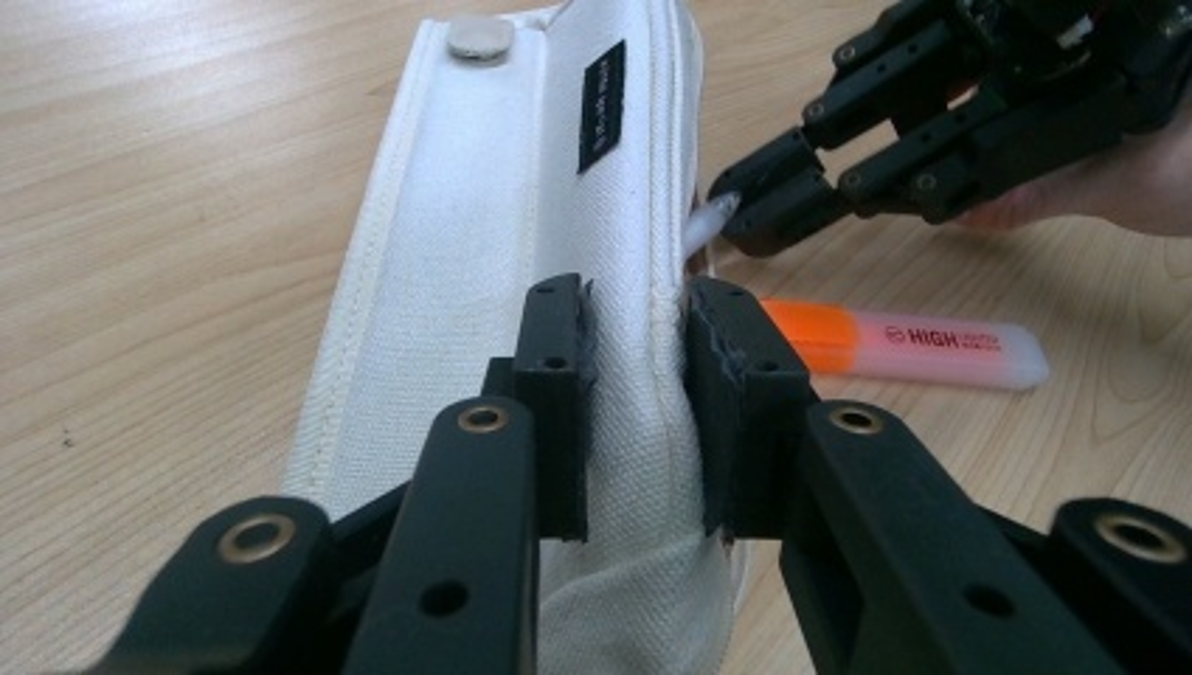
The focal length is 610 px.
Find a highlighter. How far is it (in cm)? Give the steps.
Pixel: (858, 344)
Edges: (901, 378), (907, 317)
Apparent size = √((907 - 901)² + (378 - 317)²) = 61 px
Real size ≈ 2.3 cm
Distance from the camera = focal length · real size / apparent size = 610 · 2.3 / 61 = 23.0 cm
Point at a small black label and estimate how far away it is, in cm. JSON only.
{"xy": [603, 130], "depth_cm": 15.8}
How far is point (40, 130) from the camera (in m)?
0.205
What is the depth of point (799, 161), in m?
0.214
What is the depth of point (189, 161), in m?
0.211
